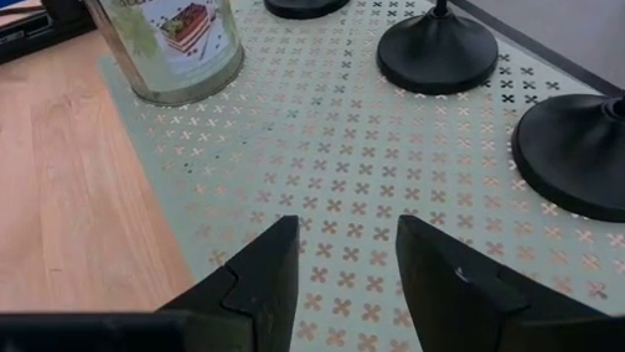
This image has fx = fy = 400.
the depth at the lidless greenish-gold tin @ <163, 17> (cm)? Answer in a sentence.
Along the camera's viewing axis, the lidless greenish-gold tin @ <163, 17> is 19.7 centimetres out.
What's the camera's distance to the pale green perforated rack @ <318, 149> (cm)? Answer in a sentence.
The camera is separated from the pale green perforated rack @ <318, 149> by 21.4 centimetres.
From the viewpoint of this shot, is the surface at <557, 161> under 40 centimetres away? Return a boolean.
true
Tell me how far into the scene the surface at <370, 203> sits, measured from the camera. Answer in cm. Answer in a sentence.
The camera sees the surface at <370, 203> at a depth of 19.3 centimetres.
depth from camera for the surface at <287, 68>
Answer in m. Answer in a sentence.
From where the picture was taken, the surface at <287, 68> is about 0.257 metres away.
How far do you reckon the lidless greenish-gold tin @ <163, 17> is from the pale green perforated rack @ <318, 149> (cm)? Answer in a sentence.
The vector from the lidless greenish-gold tin @ <163, 17> to the pale green perforated rack @ <318, 149> has a length of 10.3 centimetres.
